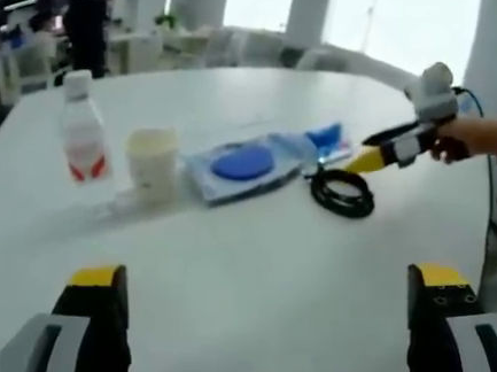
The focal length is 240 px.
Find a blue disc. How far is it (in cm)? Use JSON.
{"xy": [249, 162], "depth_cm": 39.2}
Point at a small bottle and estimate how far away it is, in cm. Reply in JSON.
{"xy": [84, 133], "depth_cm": 19.4}
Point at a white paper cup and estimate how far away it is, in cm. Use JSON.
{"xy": [149, 147], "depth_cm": 27.5}
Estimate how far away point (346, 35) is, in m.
2.425
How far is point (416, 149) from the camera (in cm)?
28.4
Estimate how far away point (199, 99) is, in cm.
65.2
